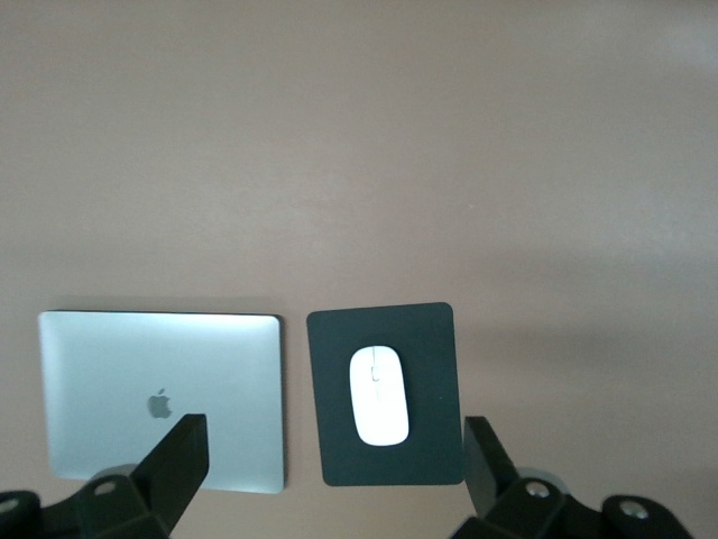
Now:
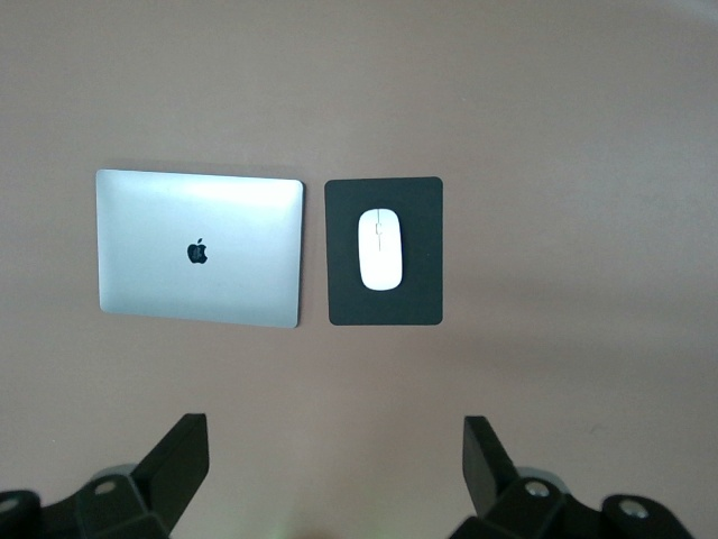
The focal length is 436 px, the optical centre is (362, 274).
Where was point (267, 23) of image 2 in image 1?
[227, 132]
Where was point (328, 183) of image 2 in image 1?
[310, 316]
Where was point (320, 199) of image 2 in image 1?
[302, 335]
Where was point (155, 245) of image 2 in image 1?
[110, 397]
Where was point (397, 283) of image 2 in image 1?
[404, 436]
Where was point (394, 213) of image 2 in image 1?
[393, 351]
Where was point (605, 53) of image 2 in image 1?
[646, 139]
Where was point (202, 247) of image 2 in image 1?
[164, 399]
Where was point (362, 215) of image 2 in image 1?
[354, 354]
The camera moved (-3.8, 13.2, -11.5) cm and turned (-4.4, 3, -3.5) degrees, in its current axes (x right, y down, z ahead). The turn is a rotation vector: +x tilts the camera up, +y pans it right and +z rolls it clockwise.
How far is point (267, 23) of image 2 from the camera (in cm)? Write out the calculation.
In image 1: (227, 132)
Lens distortion: small
Corrected for the turn = (227, 132) rotated by (4.4, -3, 3.5) degrees = (208, 82)
Disparity in x = 208 − 267 = -59 px
Pixels from centre = 208 − 362 = -154 px
Depth = (focal length × move right − pixels from centre × move ahead) / disparity = (436 × (-3.8) − (-154) × (-11.5)) / (-59) = (-1656.8 − 1771) / (-59) = -3427.8 / (-59) = 58.1 cm
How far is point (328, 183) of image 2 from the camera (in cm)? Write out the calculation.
In image 1: (310, 316)
Lens distortion: small
Corrected for the turn = (310, 316) rotated by (4.4, -3, 3.5) degrees = (285, 279)
Disparity in y = 279 − 183 = 96 px
Pixels from centre = 279 − 274 = 5 px
Depth = (focal length × move down − pixels from centre × move ahead) / disparity = (436 × 13.2 − 5 × (-11.5)) / 96 = (5755.2 − (-57.5)) / 96 = 5812.7 / 96 = 60.5 cm
